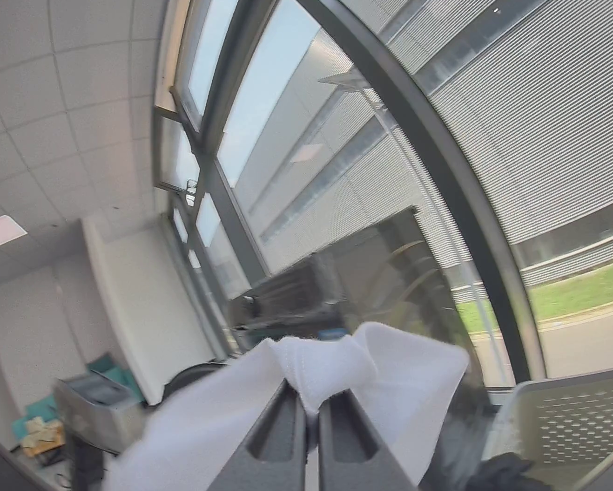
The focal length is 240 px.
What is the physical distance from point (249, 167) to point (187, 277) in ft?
11.009

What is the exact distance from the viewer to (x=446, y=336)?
0.521 m

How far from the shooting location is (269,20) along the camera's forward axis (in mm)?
964

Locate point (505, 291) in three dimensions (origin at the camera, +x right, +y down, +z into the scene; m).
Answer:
(0.498, 0.119, 0.494)

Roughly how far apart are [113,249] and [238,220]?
3.544 m

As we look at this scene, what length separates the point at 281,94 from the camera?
1114mm

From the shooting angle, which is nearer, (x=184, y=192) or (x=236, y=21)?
(x=236, y=21)

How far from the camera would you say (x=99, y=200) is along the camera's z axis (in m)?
2.842

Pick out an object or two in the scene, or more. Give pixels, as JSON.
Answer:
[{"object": "basket", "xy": [603, 423]}, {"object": "black garment", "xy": [505, 489]}]

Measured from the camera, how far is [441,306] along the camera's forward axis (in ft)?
1.783

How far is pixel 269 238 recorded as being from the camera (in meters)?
1.647

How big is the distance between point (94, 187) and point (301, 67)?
328.0 centimetres

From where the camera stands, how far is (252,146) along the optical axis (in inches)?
57.95

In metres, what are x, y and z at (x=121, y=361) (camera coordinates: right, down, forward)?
(-3.049, 1.925, 3.173)

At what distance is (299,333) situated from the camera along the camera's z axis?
47.8cm

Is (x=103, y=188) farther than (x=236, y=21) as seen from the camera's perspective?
Yes

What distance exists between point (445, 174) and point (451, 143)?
151 millimetres

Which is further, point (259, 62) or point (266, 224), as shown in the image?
point (266, 224)
